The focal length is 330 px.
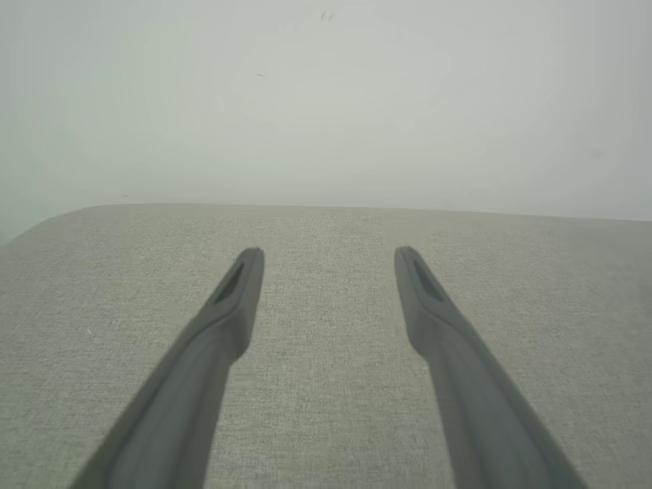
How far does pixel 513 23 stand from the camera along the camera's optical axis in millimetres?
504

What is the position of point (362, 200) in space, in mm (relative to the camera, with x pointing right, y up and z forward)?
(72, 90, 665)

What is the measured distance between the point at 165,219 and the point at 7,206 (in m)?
0.496

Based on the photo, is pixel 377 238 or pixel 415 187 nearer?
pixel 377 238

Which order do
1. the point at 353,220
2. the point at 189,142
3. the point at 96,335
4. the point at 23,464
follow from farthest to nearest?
the point at 189,142
the point at 353,220
the point at 96,335
the point at 23,464

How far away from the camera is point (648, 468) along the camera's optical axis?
19.2cm

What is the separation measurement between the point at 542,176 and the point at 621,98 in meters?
0.186

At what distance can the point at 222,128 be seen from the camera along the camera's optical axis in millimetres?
593

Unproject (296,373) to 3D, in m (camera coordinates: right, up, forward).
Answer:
(-0.021, -0.091, 0.242)

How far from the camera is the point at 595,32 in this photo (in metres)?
0.509

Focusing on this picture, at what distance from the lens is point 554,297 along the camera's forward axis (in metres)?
0.316

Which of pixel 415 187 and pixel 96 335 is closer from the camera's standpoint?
pixel 96 335

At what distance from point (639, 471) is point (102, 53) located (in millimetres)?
788

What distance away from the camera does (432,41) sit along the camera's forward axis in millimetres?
519

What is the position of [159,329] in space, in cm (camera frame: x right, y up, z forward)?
(-13.3, -6.7, 27.5)

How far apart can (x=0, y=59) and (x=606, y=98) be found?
1045 mm

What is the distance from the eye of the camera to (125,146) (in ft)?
2.005

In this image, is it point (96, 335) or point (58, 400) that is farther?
point (96, 335)

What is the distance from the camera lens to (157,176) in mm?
643

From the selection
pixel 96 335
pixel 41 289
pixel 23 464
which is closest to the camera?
pixel 23 464

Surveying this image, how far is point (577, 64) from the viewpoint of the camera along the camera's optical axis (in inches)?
21.04

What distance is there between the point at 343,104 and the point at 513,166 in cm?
35.1

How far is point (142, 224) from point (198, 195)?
0.247 meters
